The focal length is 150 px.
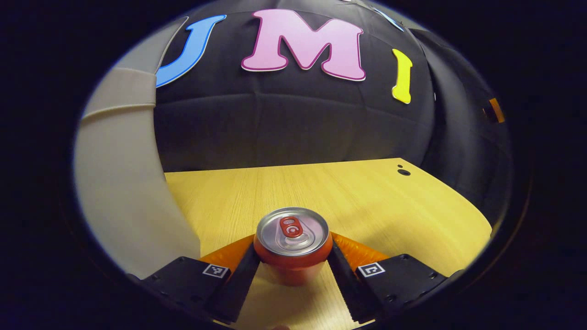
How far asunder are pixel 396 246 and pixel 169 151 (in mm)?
654

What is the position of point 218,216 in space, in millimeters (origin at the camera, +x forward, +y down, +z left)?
(266, 114, 159)

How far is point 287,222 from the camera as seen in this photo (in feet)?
0.363

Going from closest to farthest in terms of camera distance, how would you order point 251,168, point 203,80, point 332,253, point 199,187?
point 332,253 < point 203,80 < point 199,187 < point 251,168

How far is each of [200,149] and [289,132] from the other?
28.0 centimetres

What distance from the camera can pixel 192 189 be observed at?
342 millimetres

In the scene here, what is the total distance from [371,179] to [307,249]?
0.406 meters

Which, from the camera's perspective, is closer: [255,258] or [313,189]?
[255,258]

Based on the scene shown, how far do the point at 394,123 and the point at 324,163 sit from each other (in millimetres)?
359

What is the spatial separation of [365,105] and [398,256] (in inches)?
18.90

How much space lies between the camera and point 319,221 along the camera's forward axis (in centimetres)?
11.1

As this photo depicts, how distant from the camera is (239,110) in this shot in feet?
1.129

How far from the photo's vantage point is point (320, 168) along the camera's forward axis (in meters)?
0.483

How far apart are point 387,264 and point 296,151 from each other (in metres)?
0.435

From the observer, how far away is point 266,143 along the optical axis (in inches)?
16.83

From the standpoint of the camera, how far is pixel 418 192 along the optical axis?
0.339m

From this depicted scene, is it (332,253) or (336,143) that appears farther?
(336,143)

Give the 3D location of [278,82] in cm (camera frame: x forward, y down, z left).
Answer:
(32.1, -25.7, 3.9)

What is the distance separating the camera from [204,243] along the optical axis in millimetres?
195

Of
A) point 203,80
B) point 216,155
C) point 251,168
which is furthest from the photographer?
point 251,168

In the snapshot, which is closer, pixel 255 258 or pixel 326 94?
pixel 255 258

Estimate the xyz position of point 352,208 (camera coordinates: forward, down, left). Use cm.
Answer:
(30.3, 10.2, -13.5)

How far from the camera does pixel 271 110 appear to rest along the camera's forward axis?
36.9 centimetres
